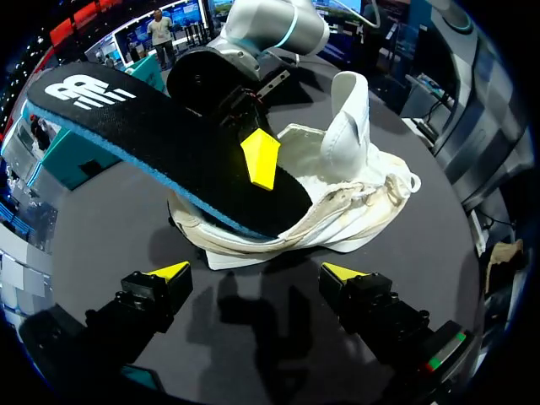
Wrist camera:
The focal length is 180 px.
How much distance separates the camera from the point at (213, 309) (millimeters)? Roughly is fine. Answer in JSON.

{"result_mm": 167}

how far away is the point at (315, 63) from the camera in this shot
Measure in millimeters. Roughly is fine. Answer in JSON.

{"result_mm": 475}

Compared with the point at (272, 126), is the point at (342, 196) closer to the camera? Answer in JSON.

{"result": true}

